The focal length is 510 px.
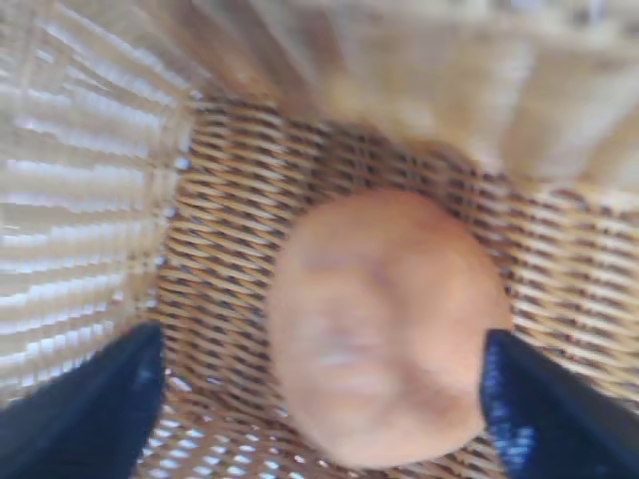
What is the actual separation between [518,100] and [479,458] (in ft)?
0.409

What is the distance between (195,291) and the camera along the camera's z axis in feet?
0.694

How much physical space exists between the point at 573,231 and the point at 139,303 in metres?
0.167

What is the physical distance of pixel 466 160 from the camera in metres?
0.173

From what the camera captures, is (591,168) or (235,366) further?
(235,366)

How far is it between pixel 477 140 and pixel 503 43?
51mm

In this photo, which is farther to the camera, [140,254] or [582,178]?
[140,254]

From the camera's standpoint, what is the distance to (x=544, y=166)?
0.519 feet

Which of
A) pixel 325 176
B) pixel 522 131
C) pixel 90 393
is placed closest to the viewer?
pixel 90 393

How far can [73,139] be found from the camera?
176 mm

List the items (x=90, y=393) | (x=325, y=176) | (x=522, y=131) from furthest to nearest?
(x=325, y=176), (x=522, y=131), (x=90, y=393)

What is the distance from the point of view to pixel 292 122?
195 mm

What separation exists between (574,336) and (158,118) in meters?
0.167

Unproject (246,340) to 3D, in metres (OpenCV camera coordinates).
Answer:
(-0.031, 0.044, 0.206)

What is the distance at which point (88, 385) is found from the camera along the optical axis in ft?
0.293

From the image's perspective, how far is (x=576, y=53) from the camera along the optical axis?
0.104 meters

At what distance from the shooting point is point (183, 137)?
0.208 m

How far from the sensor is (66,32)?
15.9 cm

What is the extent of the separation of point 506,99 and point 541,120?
0.039 feet

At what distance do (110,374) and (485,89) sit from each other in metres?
0.105

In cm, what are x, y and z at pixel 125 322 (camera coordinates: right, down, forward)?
(-8.2, 3.8, 21.5)

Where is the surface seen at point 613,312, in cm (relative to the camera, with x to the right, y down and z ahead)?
(9.2, 2.6, 16.8)

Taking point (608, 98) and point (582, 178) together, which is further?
point (582, 178)
